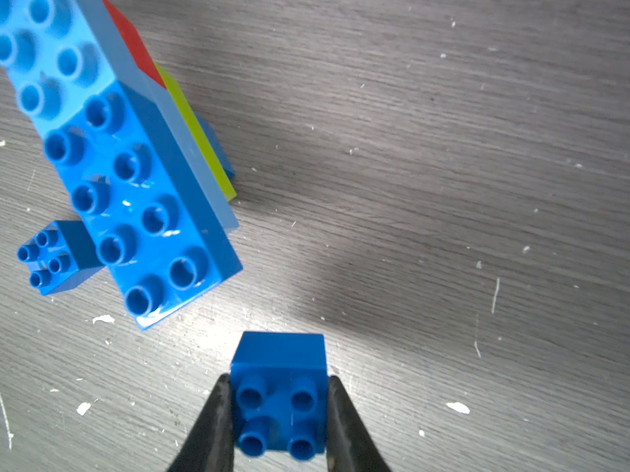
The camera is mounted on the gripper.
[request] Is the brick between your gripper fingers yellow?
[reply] No, it's blue.
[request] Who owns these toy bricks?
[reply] I can't tell from the photo.
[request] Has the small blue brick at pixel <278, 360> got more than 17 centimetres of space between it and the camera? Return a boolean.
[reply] False
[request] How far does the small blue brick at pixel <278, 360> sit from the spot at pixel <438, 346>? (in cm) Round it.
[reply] 9 centimetres
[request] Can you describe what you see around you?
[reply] I'm looking down at a dark, wood-grained surface with some scuffs and pale marks on it. Toy building bricks are stacked together at the upper left, mostly blue with some red and yellow-green showing. There is a small brick beside the stack and another one at my gripper.
